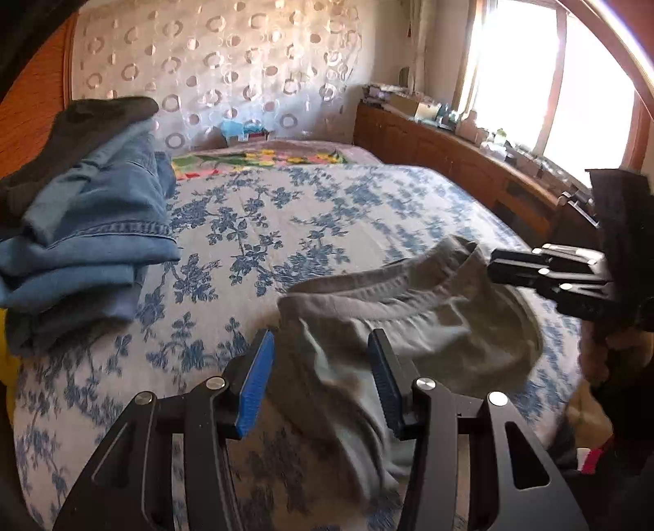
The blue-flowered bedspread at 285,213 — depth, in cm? It's roughly 28.0 cm from the lens.
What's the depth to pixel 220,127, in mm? 1630 mm.
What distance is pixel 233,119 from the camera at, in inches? Around 64.5 in.
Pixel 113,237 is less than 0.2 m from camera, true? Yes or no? Yes.
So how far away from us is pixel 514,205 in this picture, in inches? It's 40.2 in away.
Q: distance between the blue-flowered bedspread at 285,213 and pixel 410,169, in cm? Estimated: 32.0 cm.
